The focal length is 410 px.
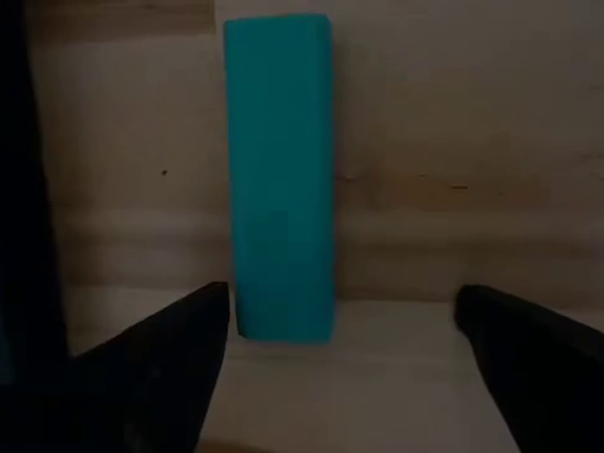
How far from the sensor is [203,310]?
0.286 ft

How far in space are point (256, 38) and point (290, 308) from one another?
0.059 meters

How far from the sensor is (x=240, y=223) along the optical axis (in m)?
0.093

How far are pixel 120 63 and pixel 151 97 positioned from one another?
1.1 centimetres

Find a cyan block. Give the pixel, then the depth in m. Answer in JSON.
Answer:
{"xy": [278, 176], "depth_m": 0.089}

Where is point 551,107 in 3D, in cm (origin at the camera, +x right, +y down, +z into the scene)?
(5.5, -2.6, 8.7)

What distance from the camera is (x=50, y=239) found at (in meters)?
0.114

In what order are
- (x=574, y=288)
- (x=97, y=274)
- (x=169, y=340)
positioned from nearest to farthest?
(x=169, y=340) → (x=574, y=288) → (x=97, y=274)

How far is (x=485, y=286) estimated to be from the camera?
99 millimetres

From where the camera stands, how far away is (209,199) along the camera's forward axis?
105 mm

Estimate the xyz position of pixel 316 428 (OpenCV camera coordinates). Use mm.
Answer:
(4, 56, 113)

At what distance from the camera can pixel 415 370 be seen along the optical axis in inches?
4.11

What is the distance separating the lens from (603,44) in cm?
8.3

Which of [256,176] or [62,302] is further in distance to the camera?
[62,302]

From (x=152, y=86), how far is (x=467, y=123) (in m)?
0.076

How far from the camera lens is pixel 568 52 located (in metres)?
0.085

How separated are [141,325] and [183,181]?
1.58 inches

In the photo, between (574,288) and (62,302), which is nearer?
(574,288)
